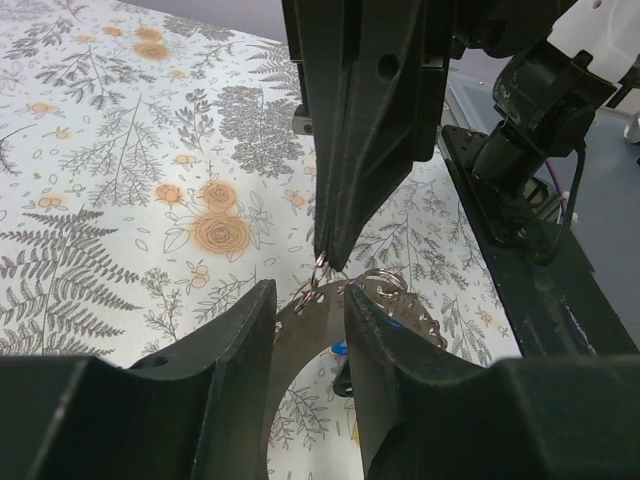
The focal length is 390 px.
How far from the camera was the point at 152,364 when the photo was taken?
0.235 ft

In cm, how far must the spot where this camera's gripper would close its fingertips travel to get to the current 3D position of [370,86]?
8.2

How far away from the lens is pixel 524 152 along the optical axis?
386mm

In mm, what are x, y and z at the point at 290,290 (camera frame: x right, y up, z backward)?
(-15, -33, -280)

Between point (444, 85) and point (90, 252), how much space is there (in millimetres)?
236

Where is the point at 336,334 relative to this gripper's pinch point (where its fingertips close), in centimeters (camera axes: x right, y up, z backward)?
(1.2, -2.2, -2.3)

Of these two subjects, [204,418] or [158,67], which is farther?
[158,67]

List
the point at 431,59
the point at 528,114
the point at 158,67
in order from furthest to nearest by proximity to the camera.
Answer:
the point at 158,67, the point at 528,114, the point at 431,59

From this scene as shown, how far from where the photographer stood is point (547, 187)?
47.4 centimetres

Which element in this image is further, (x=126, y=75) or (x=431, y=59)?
(x=126, y=75)

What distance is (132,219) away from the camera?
0.285 meters

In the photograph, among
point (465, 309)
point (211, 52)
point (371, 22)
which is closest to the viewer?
point (371, 22)

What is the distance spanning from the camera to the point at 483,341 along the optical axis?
295 millimetres

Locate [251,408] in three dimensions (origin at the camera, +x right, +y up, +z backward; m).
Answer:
(-0.013, -0.036, -0.085)

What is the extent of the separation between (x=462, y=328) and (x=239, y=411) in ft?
0.859

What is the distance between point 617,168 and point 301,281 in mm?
553

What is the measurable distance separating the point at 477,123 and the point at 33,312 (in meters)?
0.546

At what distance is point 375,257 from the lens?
32.4 cm

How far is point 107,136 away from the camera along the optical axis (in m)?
0.334

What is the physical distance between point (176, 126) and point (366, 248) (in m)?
0.211

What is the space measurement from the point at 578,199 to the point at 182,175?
0.462 m

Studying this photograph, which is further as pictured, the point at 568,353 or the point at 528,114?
the point at 528,114

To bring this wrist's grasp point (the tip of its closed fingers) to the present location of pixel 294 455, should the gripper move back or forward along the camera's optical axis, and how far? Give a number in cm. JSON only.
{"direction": "forward", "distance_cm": 6.2}

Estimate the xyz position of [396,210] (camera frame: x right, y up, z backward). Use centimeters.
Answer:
(7.9, 3.1, -37.0)

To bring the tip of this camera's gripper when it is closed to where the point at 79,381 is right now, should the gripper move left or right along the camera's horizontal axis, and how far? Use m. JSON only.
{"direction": "left", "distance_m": 0.018}

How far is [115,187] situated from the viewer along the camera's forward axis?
0.983 feet

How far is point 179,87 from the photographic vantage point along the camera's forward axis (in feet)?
1.344
